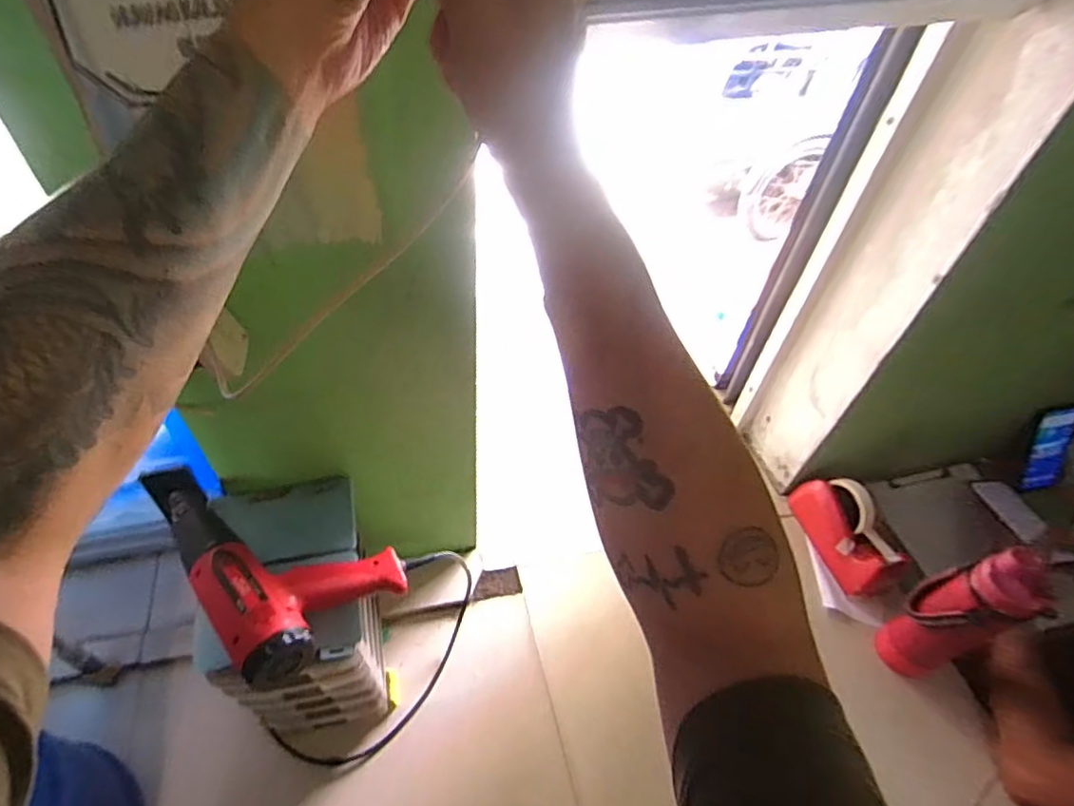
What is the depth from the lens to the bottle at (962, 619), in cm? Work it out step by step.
Edges: (876, 654), (1051, 565)
True size across the view: about 26.3 cm
Size in the image = sqrt((1051 - 876)^2 + (654 - 565)^2) = 196 px
Focal length: about 590 px
Depth = focal length * true size / size in the image = 590 * 26.3 / 196 = 79.2 cm
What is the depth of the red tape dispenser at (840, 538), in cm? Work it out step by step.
Edges: (812, 479), (880, 594)
True size across the view: about 21.7 cm
Size in the image = sqrt((880 - 812)^2 + (594 - 479)^2) = 134 px
Depth = focal length * true size / size in the image = 590 * 21.7 / 134 = 95.5 cm
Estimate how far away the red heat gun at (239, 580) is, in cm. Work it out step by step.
Edges: (166, 468), (279, 683)
True size across the view: about 26.9 cm
Size in the image = sqrt((279 - 166)^2 + (683 - 468)^2) = 243 px
Depth = focal length * true size / size in the image = 590 * 26.9 / 243 = 65.3 cm
